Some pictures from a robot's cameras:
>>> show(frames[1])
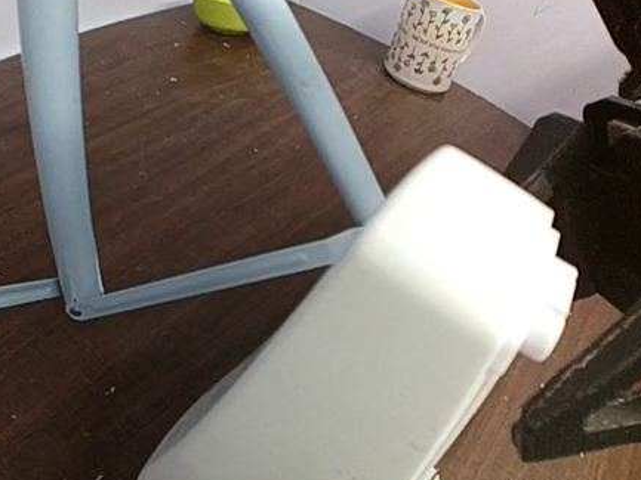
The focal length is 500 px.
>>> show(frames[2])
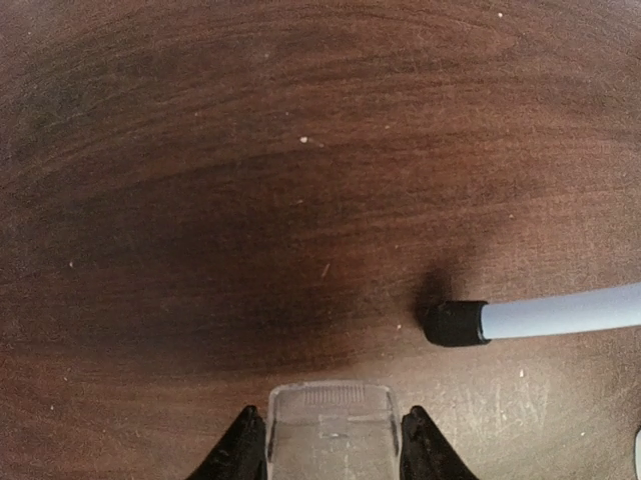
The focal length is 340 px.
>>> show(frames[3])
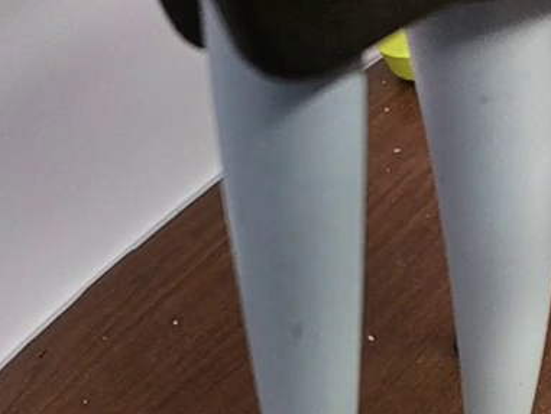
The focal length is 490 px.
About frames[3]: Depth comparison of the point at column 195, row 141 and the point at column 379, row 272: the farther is the point at column 195, row 141.
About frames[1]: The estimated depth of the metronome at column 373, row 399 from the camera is 0.07 metres.
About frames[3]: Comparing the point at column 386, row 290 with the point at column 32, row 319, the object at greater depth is the point at column 32, row 319.
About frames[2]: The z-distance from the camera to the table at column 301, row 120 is 0.14 metres.
